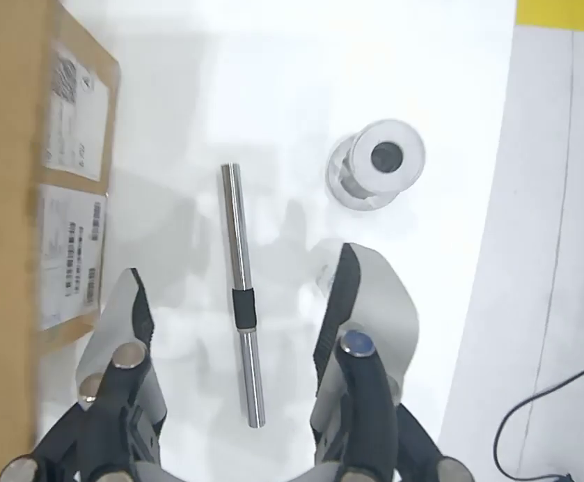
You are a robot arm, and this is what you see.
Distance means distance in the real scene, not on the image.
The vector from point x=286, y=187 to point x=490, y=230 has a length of 29 inches.
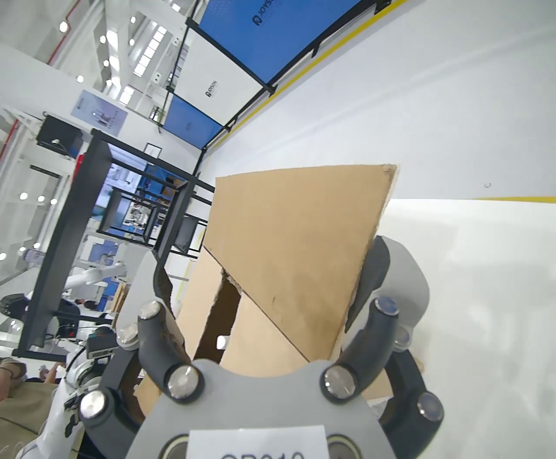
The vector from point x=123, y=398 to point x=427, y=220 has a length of 12 inches.
